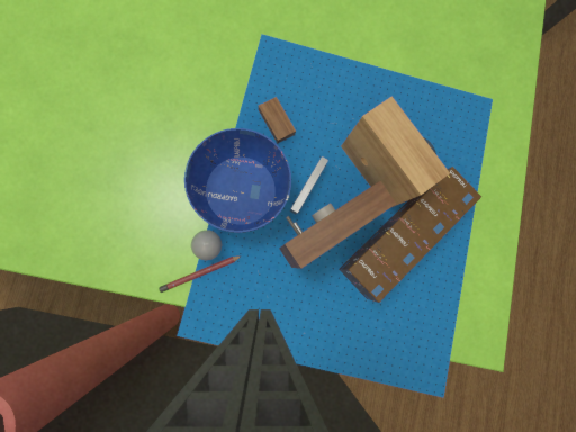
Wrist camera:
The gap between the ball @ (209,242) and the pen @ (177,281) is 10 millimeters.
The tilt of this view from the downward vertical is 9°.
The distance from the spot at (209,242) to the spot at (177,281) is 74 millimeters.
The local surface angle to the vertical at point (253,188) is 90°.
